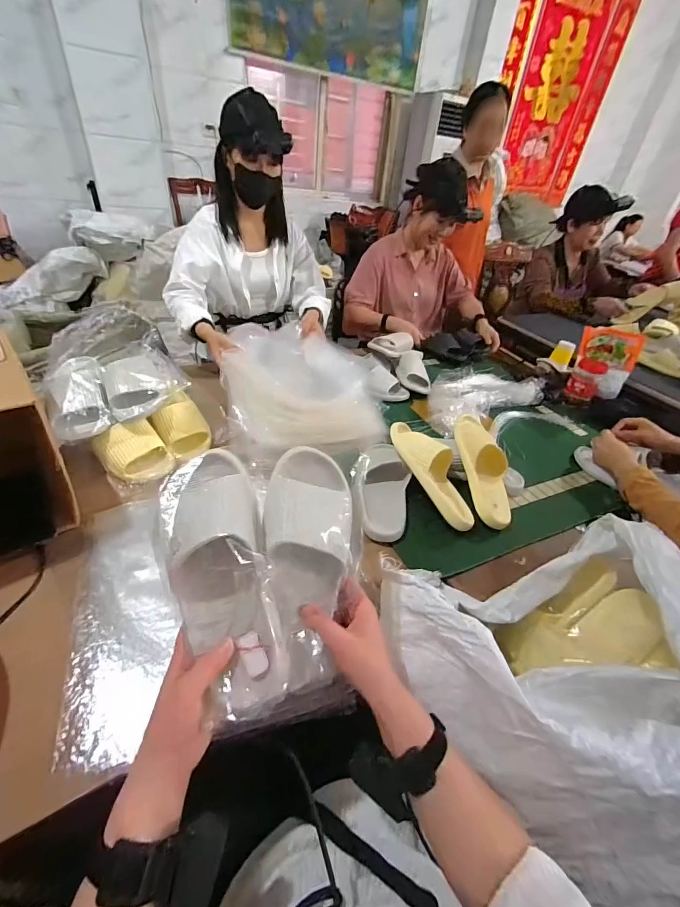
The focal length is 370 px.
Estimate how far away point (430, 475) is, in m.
0.736
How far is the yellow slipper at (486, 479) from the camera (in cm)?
78.9
